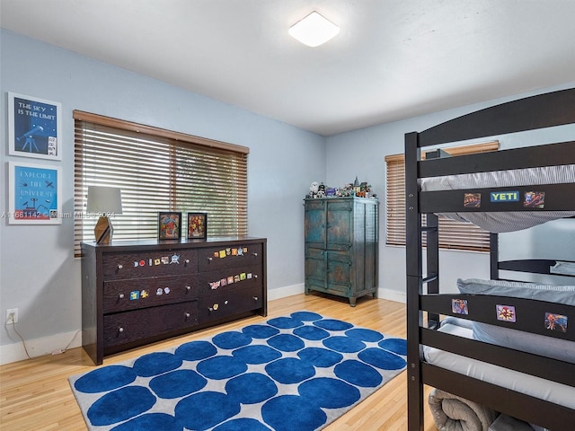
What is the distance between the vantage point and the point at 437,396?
4.99 feet

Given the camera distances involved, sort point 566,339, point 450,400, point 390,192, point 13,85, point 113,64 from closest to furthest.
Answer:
1. point 566,339
2. point 450,400
3. point 13,85
4. point 113,64
5. point 390,192

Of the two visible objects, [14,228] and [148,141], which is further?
[148,141]

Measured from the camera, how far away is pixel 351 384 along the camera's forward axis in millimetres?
1986

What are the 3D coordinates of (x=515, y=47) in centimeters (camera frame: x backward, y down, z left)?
(-235, -127, -172)

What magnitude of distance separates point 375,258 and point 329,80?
2.41 metres

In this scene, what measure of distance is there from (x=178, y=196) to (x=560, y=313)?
307 centimetres

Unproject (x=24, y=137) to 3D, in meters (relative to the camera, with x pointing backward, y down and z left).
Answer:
(-2.33, -0.58, 1.97)

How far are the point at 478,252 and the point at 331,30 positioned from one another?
2822 mm

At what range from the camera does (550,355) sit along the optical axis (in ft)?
3.84

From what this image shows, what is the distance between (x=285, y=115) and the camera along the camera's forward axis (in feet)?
13.1

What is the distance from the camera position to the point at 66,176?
2.53m

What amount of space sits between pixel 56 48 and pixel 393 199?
3846 mm

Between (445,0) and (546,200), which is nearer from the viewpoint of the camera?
(546,200)

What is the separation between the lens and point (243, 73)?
2.84m

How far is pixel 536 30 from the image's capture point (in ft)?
7.02

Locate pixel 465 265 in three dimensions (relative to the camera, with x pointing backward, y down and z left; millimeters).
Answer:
(-3568, 572, -2047)

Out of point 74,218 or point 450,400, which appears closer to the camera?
point 450,400

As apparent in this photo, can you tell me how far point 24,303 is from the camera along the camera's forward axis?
2344 millimetres

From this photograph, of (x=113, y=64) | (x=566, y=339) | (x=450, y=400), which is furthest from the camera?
(x=113, y=64)

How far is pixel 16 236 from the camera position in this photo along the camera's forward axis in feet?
7.57

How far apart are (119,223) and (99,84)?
47.9 inches

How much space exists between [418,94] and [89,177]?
3.28m
